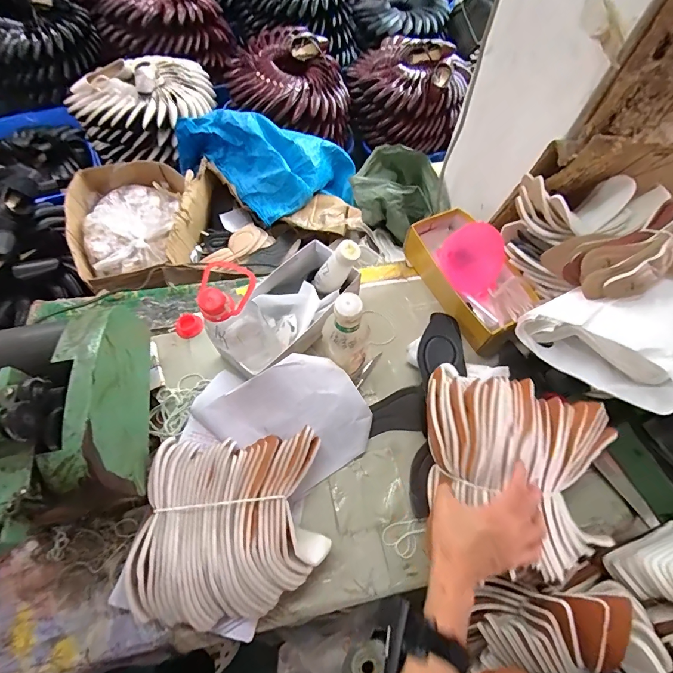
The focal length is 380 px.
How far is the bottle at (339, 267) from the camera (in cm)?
69.1
